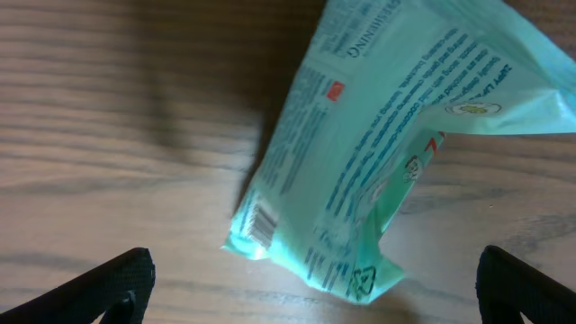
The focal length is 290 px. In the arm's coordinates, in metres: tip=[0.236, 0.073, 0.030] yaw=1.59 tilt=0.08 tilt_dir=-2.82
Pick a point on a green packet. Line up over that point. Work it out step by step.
Green packet: at (423, 68)
Going straight down, the gripper lands at: (287, 258)
Gap right in the image ~ 0.033 m
Gap up in the image ~ 0.062 m
Image right, in the arm's axes = (cos(yaw), sin(yaw)) = (cos(1.59), sin(1.59)) = (-0.019, 1.000)
Image up, in the arm's axes = (-sin(yaw), cos(yaw)) = (-1.000, -0.019)
Move = gap right * image right + gap up * image up = 0.033 * (-0.019, 1.000) + 0.062 * (-1.000, -0.019) = (-0.063, 0.032) m
New position = tip + move = (0.236, 0.073) + (-0.063, 0.032) = (0.173, 0.105) m
Distance to move = sqrt((-0.063)**2 + 0.032**2) = 0.071 m
Lined up already (within 0.02 m)? 0.071 >= 0.02, so no
